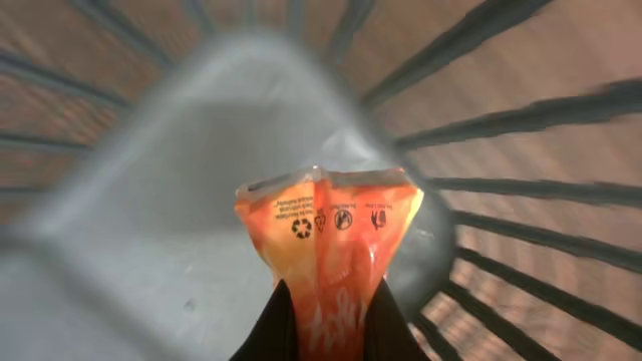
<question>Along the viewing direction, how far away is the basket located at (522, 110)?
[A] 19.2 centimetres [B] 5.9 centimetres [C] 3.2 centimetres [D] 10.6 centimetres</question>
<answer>[D] 10.6 centimetres</answer>
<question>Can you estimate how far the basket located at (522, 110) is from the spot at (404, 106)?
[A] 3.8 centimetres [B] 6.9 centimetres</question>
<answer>[B] 6.9 centimetres</answer>
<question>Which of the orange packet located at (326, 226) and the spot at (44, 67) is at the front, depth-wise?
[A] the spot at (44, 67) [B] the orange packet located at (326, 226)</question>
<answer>[B] the orange packet located at (326, 226)</answer>
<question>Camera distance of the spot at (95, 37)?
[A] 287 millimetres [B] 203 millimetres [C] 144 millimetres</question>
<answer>[C] 144 millimetres</answer>
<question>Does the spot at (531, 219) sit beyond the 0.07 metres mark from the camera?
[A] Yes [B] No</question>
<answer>[A] Yes</answer>
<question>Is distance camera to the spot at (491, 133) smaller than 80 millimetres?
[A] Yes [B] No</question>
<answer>[B] No</answer>
